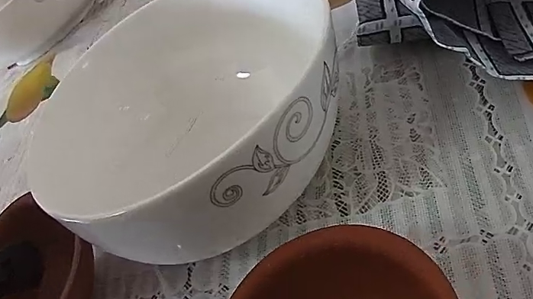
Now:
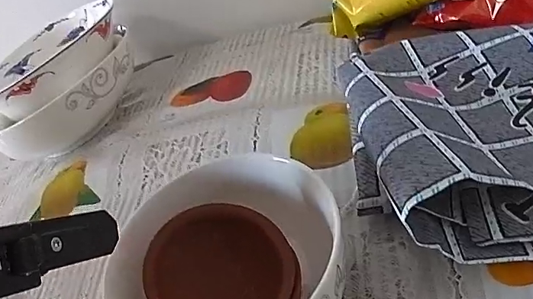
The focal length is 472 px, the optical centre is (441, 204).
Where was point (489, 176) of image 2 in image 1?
out of view
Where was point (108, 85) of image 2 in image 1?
out of view
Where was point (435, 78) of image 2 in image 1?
out of view
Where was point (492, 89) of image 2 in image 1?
out of view
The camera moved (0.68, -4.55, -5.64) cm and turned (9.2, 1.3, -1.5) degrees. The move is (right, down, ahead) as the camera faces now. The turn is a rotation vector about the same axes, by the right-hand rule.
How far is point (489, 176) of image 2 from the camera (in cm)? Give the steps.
Match in image 1: out of view, so can't triangulate
Depth ≈ 21.3 cm
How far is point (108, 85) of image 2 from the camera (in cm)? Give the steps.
Match in image 1: out of view, so can't triangulate
Depth ≈ 34.5 cm
